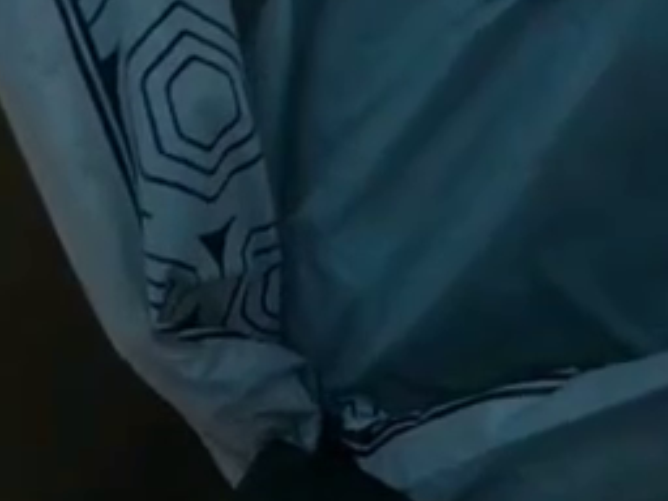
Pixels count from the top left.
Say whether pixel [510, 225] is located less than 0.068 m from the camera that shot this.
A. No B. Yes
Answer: A
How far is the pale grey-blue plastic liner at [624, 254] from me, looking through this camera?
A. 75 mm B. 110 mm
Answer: B
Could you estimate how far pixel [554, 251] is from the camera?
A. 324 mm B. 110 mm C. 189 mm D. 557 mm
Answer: B
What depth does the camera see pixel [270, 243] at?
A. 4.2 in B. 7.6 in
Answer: A
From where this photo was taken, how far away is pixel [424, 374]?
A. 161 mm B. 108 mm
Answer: B
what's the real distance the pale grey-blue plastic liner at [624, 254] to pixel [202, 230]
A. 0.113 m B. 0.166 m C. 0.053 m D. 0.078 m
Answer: C
